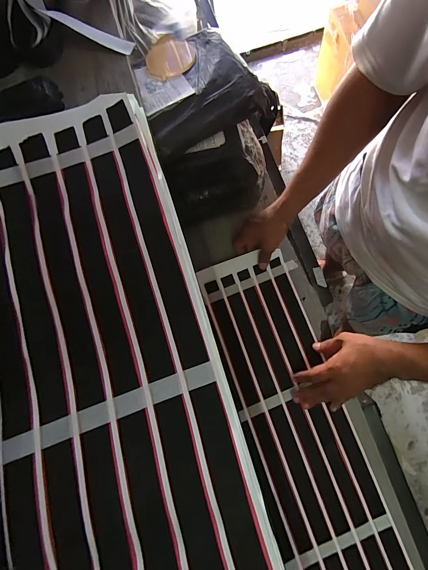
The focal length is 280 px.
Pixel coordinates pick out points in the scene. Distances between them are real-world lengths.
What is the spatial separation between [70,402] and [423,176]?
1.359 ft

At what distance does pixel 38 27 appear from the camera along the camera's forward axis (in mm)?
332

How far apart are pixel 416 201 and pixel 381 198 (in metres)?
0.06

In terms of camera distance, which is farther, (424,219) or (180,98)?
(180,98)

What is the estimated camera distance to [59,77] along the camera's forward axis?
359 millimetres

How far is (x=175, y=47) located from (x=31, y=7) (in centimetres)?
17.6

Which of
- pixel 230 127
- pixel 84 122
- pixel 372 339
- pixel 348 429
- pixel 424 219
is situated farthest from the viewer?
pixel 348 429

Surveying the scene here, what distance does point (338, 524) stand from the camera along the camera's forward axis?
0.56m

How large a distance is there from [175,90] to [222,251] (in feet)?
1.10

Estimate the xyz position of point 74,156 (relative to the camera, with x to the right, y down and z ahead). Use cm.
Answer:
(-15.6, -15.3, 32.7)

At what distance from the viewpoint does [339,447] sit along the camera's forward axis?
0.59 meters

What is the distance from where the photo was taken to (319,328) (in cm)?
56.5

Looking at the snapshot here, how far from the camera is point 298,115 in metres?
1.36

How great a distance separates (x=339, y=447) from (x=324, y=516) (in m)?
0.10

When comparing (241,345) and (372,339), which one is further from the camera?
(241,345)

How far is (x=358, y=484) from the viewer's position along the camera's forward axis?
0.57 metres

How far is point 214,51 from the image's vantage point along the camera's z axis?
1.182 feet

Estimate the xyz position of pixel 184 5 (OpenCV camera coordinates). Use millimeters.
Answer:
(-52, -507, 432)

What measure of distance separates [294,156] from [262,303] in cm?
115.2

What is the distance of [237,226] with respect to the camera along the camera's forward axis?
0.60 m

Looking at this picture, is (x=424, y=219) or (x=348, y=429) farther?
(x=348, y=429)

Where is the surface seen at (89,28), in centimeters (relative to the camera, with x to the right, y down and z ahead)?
(-16.1, -33.8, 33.7)

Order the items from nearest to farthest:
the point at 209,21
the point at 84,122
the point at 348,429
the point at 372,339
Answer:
the point at 84,122
the point at 372,339
the point at 348,429
the point at 209,21
